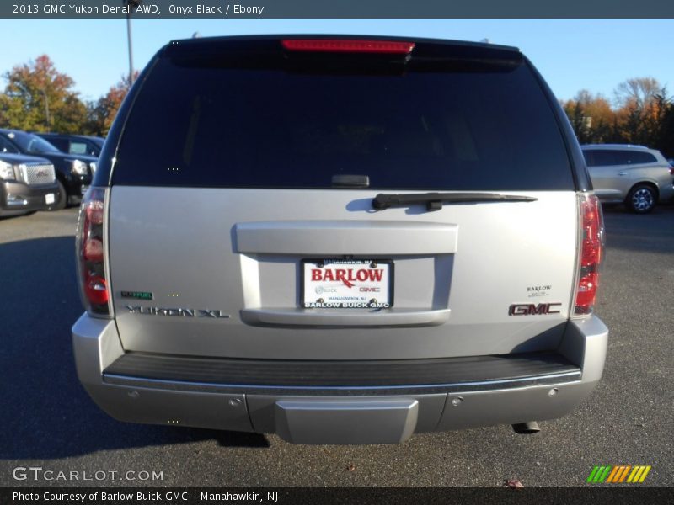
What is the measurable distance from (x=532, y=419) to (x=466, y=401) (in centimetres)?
39

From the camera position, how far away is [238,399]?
7.90ft

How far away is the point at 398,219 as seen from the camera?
2.49 m

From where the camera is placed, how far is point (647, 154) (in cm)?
1530

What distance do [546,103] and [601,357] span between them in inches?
46.9

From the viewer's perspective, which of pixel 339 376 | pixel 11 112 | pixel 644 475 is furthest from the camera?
pixel 11 112

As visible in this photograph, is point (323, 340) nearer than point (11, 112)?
Yes

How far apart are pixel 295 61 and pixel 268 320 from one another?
3.97 ft

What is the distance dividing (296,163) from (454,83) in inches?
34.2

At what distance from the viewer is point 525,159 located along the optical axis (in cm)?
264

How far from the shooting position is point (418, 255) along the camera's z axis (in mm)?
2520

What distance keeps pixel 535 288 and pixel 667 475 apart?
134 cm

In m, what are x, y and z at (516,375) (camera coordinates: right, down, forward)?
(0.76, 0.53, 2.52)

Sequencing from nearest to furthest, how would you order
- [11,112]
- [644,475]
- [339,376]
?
[339,376] < [644,475] < [11,112]

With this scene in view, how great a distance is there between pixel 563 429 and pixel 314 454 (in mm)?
1493

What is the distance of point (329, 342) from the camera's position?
259 cm

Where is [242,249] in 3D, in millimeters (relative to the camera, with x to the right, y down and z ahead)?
(-398, -12, 2482)

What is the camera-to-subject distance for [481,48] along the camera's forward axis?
2.81 metres

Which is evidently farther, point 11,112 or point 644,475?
point 11,112

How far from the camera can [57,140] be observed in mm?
17453

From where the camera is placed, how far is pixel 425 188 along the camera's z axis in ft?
8.24

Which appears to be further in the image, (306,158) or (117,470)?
(117,470)

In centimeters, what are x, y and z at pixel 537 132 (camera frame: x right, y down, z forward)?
(91, -55, 270)
